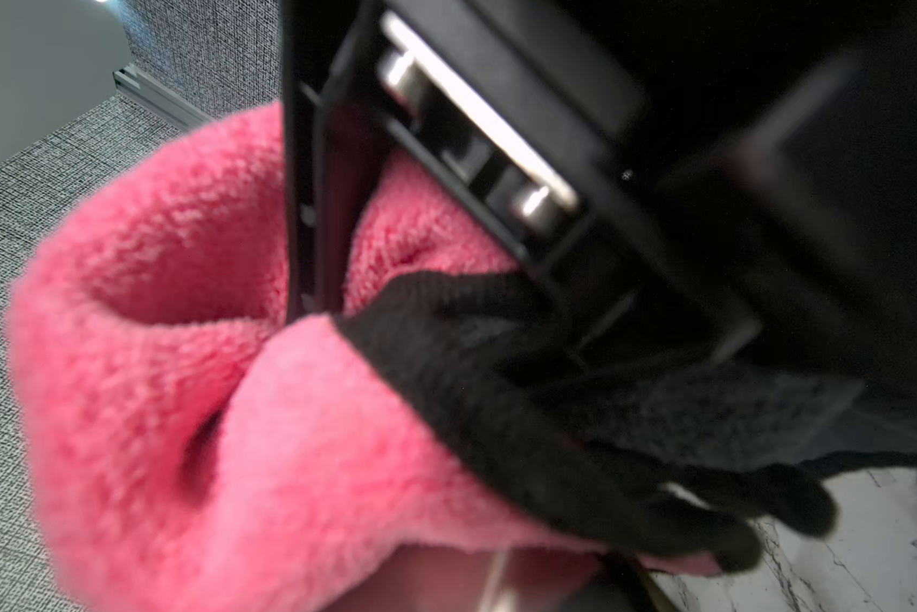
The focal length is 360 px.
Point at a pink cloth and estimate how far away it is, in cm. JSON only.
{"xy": [127, 320], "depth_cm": 5.7}
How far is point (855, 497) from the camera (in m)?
0.283
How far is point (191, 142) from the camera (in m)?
0.060
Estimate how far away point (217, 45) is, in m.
0.559
